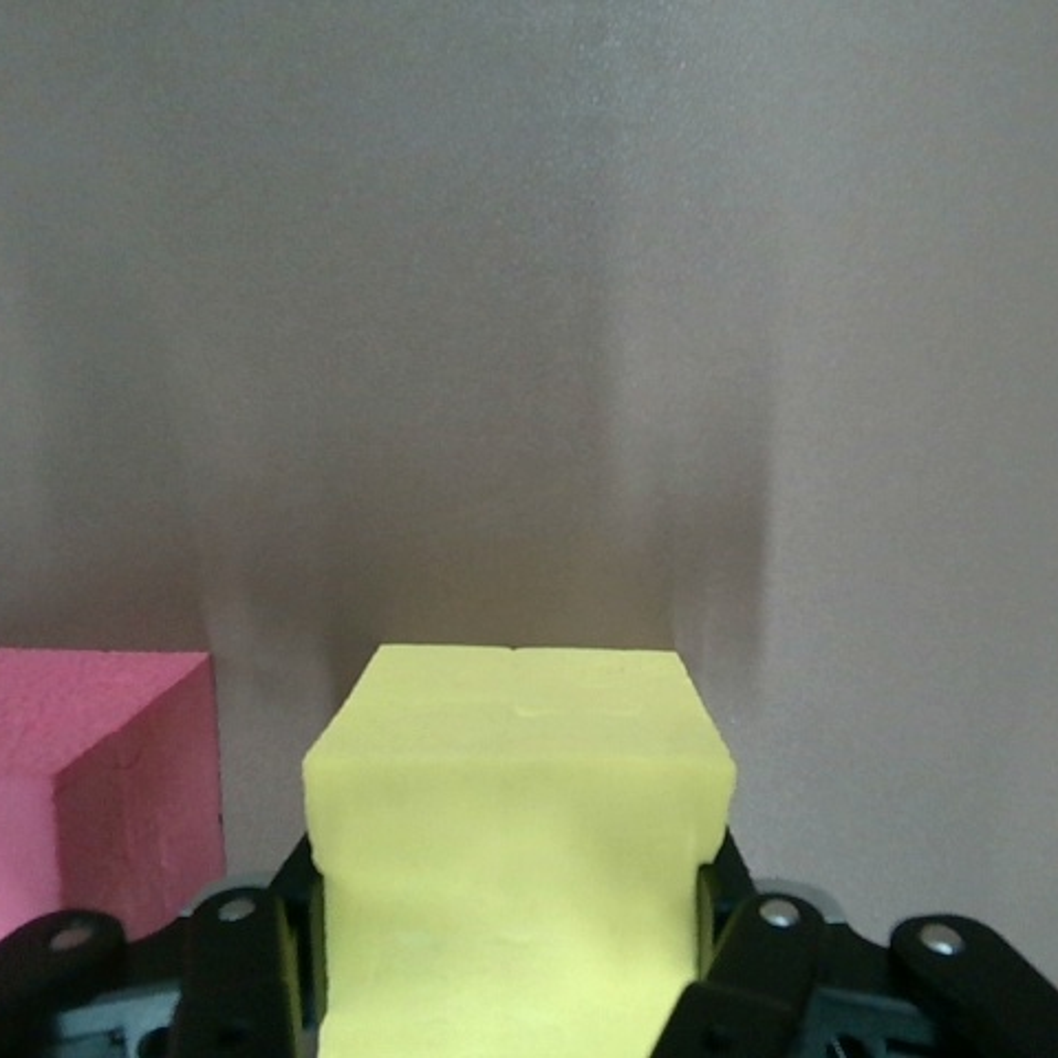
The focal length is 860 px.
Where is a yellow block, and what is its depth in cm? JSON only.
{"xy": [519, 805], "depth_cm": 12.0}
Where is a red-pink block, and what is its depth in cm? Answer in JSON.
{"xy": [45, 781], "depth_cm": 12.0}
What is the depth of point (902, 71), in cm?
16.5
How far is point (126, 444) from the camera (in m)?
0.17
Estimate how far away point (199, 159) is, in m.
0.16
